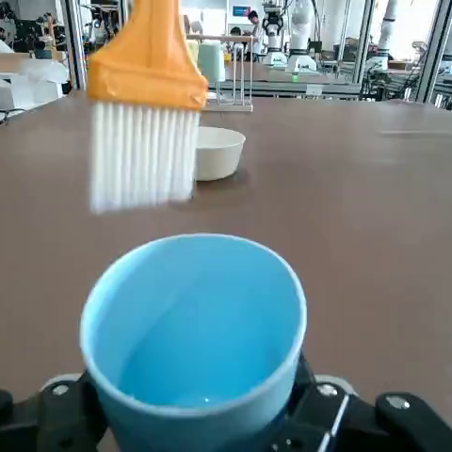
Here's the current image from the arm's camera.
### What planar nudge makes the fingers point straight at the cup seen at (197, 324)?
Left by 0.4 cm / up by 1.1 cm.

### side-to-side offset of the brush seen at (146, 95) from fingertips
Left by 2.9 cm.

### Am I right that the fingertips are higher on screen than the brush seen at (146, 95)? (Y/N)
N.

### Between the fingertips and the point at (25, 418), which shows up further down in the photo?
The point at (25, 418).

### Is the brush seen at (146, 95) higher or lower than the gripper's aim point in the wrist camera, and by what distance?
Up by 11.1 cm.

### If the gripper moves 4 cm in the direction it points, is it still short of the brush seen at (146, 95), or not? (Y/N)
N.

